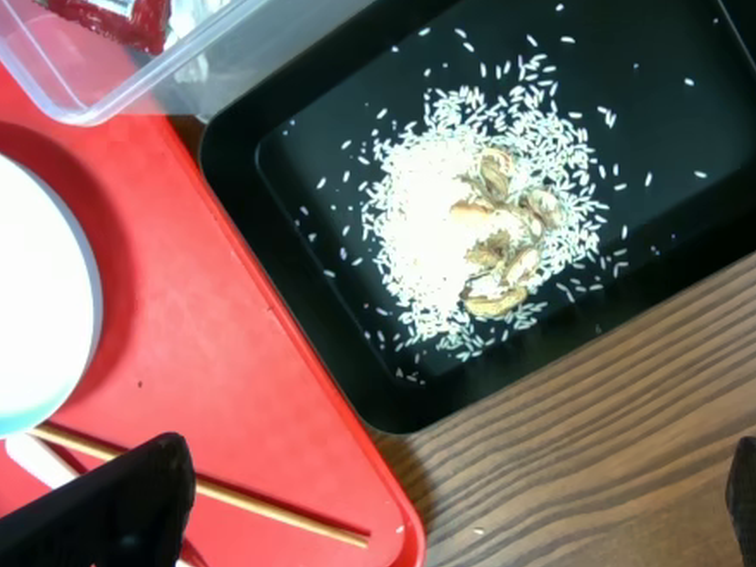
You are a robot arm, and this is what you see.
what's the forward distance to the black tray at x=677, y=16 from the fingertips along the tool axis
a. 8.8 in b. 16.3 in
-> a
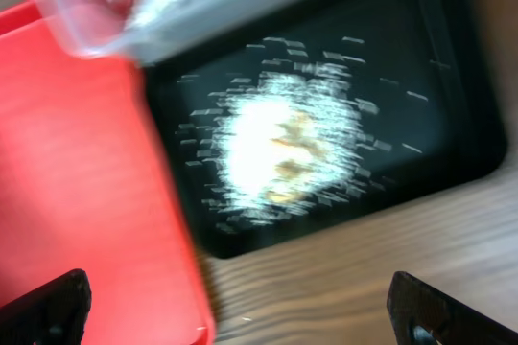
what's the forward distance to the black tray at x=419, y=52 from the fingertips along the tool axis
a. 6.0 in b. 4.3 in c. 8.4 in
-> c
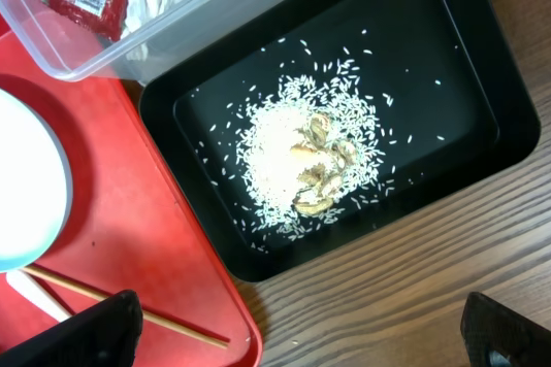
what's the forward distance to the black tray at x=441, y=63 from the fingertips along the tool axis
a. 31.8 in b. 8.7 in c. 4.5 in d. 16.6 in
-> b
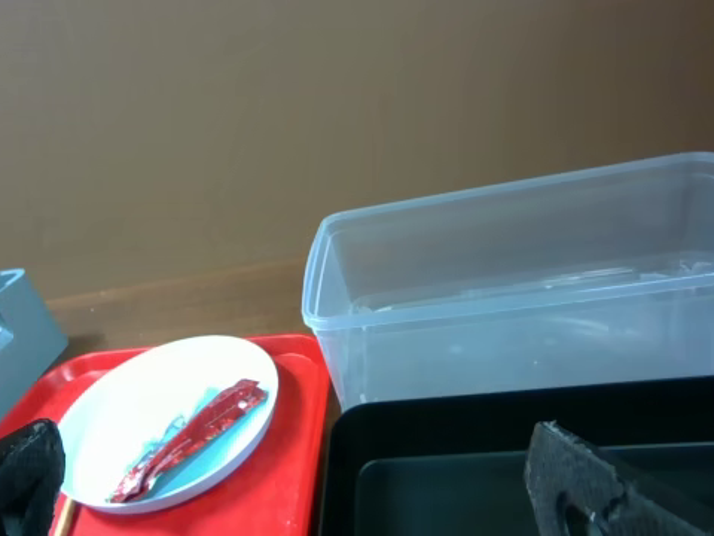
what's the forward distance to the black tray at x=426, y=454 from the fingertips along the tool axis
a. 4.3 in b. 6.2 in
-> b
